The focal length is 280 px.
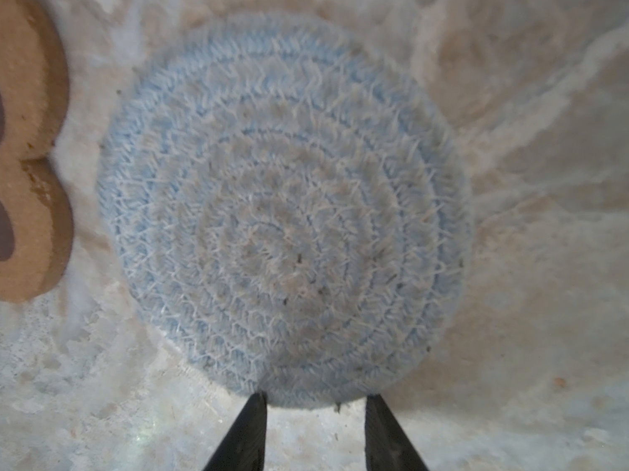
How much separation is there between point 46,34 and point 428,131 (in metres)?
0.111

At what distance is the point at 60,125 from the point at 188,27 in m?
0.052

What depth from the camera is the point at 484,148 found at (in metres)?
0.074

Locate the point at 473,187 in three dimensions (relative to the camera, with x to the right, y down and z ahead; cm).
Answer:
(4.2, -1.2, 7.6)

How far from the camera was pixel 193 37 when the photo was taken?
0.079 meters

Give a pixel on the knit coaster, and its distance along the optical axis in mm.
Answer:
(283, 205), 84 mm

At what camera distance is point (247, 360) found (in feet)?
0.318

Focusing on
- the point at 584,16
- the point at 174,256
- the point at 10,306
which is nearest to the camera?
the point at 584,16

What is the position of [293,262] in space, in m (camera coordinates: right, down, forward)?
(-0.007, 0.008, 0.086)

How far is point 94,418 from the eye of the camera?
0.120 metres

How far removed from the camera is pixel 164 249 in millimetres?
94

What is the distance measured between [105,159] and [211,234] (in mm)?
42

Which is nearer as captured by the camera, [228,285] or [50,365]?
[228,285]

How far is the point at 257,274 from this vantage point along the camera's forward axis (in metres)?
0.089

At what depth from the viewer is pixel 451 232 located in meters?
0.078

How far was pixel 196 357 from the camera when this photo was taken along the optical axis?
0.101 m

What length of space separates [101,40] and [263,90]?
0.052 m

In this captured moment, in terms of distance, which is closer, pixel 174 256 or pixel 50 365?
pixel 174 256
